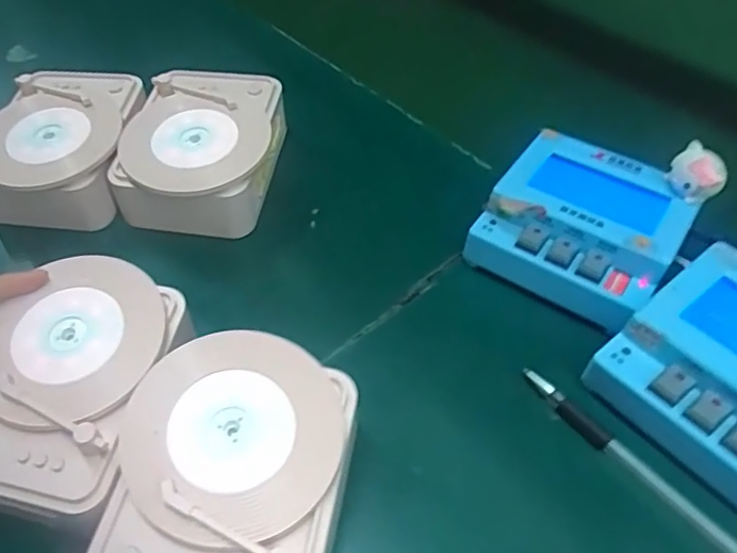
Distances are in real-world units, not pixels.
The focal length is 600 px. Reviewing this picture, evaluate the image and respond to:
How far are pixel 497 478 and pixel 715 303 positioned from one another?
14.0cm

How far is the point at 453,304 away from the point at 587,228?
0.085m

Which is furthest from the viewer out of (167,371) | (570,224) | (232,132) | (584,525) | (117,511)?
(232,132)

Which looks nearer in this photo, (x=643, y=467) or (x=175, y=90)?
(x=643, y=467)

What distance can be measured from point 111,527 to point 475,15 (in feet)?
1.965

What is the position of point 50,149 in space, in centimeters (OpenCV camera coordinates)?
(-21.4, -8.6, 38.0)

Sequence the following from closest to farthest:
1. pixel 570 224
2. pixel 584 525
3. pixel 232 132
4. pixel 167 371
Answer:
pixel 167 371, pixel 584 525, pixel 570 224, pixel 232 132

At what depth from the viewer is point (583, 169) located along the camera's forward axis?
39.6 cm

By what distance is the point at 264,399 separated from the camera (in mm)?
282

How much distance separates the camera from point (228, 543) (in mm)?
240

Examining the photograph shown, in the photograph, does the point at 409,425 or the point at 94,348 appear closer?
the point at 94,348

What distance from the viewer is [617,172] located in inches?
15.53

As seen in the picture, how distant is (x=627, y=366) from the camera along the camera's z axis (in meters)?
0.324

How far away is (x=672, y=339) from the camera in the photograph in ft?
1.025

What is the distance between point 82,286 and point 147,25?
1.258 metres

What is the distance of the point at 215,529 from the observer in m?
0.239

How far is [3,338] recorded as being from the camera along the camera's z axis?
30.3cm

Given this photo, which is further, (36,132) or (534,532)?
(36,132)

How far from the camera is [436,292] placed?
0.383m

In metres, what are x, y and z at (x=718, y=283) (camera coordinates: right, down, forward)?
(0.175, 0.004, 0.338)

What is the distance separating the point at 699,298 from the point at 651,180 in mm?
91

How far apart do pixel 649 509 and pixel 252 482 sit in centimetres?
19.2

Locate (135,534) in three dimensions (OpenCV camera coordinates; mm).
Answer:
(-100, 110, 246)
